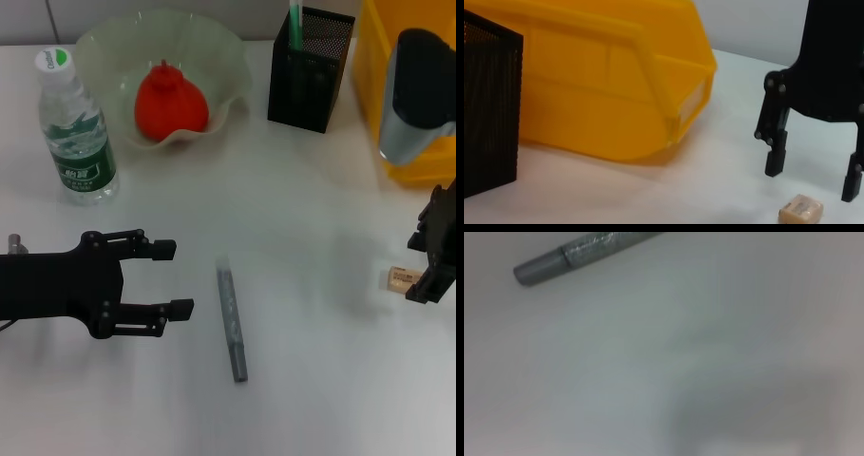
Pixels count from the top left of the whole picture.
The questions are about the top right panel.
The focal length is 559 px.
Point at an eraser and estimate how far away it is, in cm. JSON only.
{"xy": [802, 212], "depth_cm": 40.5}
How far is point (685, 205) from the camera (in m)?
0.41
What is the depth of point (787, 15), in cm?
84.0
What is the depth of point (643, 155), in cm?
44.5
